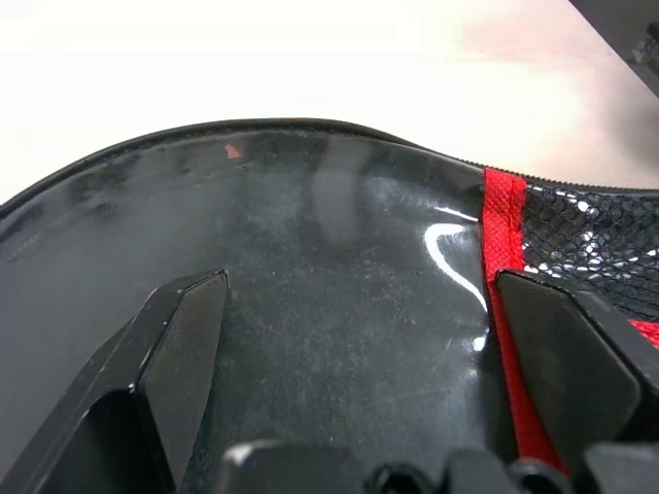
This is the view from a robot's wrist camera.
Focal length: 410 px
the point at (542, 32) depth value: 9 inches
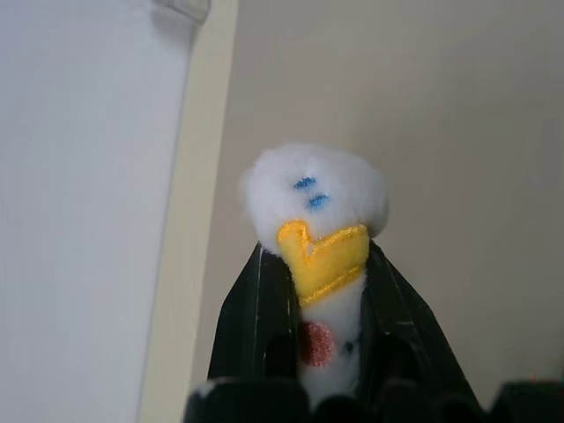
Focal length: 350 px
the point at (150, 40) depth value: 21 inches
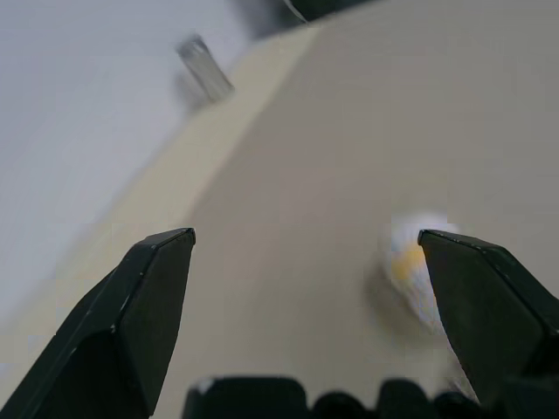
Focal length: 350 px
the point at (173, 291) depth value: 3 inches
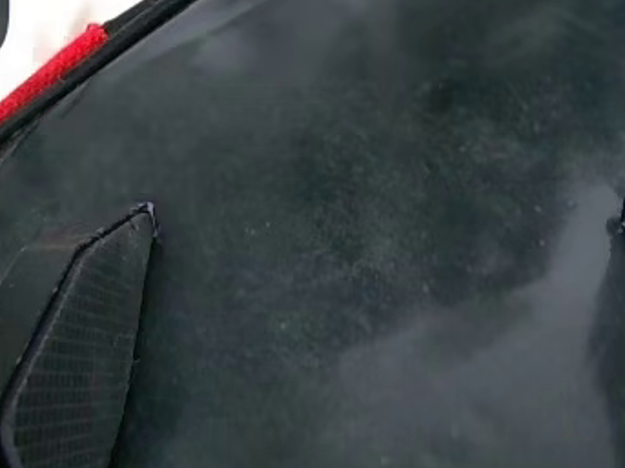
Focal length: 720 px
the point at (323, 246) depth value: 4 inches
